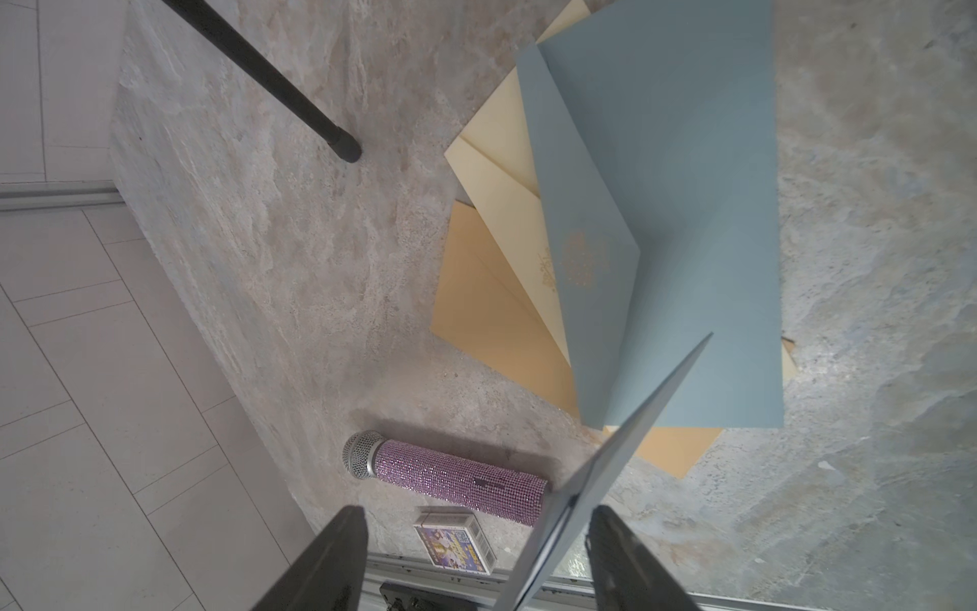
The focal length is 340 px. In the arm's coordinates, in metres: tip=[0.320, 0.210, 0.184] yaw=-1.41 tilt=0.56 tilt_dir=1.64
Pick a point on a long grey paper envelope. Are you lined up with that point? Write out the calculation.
Long grey paper envelope: at (595, 253)
Spot straight below the gripper: (609, 312)
Error right in the image ~ -0.014 m
Error up in the image ~ 0.035 m
Image right, in the arm's axes = (cos(yaw), sin(yaw)) = (cos(-1.41), sin(-1.41)) = (0.160, -0.987)
Image up, in the arm's axes = (-sin(yaw), cos(yaw)) = (0.987, 0.160)
Move = error right * image right + error up * image up = -0.014 * (0.160, -0.987) + 0.035 * (0.987, 0.160) = (0.032, 0.019) m
Target = tip + move = (0.320, 0.210) + (0.032, 0.019) = (0.352, 0.229) m
Length of the move = sqrt(0.032**2 + 0.019**2) = 0.037 m
Lined up (within 0.02 m)? 0.037 >= 0.02, so no
